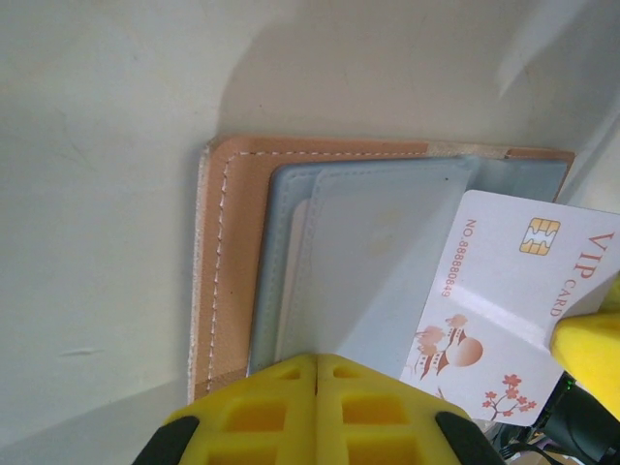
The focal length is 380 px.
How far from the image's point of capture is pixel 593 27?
0.425 ft

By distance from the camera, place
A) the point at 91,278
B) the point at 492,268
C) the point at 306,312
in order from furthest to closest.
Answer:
the point at 492,268
the point at 306,312
the point at 91,278

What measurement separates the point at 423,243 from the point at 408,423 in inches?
2.06

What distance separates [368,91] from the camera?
8.0 cm

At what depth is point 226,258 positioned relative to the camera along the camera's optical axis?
6.9cm

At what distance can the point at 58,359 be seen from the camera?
6.3 centimetres

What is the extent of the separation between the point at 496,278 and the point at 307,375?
2.86 inches

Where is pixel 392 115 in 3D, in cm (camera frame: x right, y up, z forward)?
(1.9, 2.7, 8.8)

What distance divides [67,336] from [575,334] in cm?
13.5

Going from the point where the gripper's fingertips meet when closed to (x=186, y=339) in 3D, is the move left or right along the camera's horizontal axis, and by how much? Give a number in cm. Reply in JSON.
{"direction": "left", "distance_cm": 2.7}

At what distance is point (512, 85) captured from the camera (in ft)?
0.374

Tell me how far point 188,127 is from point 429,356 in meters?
0.109

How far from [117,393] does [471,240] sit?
98 millimetres

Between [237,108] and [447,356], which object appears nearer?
[237,108]

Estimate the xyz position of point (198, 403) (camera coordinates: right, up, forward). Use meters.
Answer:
(-0.020, -0.031, 0.068)

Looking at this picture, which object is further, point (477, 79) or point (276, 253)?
point (477, 79)

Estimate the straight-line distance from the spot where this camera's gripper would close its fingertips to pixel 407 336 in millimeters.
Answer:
39

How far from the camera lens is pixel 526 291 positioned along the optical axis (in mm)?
120

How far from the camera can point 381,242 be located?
0.091 m

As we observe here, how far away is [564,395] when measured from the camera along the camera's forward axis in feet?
1.248

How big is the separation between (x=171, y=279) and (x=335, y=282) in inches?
1.39

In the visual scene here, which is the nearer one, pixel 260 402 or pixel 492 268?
pixel 260 402

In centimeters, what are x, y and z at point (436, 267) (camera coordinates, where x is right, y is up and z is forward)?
(3.8, -1.1, 11.4)

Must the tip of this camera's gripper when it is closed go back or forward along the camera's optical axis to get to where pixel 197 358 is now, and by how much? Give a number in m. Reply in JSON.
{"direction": "back", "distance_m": 0.018}

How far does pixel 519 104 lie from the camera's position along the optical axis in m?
0.121

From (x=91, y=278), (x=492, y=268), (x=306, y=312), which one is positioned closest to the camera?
(x=91, y=278)

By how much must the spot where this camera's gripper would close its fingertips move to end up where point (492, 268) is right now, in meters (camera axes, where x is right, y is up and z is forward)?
(0.055, 0.023, 0.024)
